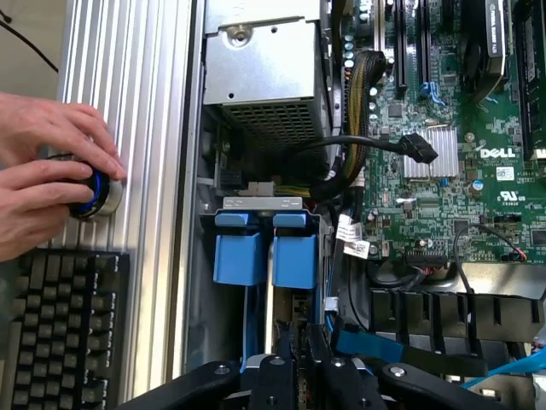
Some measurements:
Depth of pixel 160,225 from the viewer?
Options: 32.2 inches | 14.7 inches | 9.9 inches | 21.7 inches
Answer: 14.7 inches
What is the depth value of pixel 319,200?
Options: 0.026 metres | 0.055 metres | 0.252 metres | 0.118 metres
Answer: 0.252 metres
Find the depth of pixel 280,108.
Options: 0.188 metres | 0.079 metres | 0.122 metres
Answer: 0.188 metres
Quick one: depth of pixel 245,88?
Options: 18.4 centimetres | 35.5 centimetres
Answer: 18.4 centimetres
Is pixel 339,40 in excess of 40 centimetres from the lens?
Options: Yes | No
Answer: No
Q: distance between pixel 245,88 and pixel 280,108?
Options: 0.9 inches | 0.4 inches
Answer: 0.9 inches
